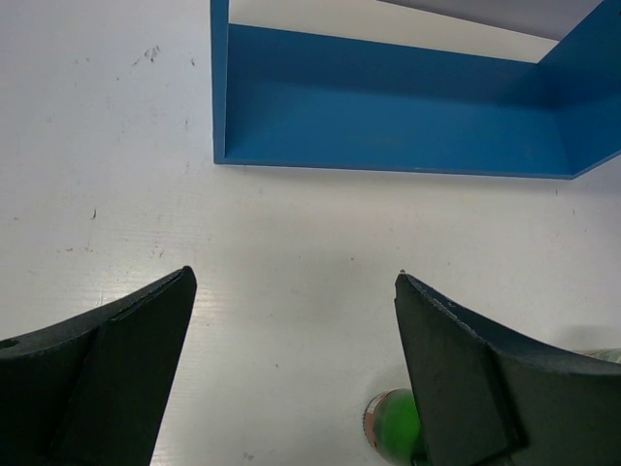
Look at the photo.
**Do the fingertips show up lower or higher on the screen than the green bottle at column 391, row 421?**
Higher.

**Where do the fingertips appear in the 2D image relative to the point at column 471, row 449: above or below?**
Above.

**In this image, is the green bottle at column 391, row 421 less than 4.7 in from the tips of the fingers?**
Nope.

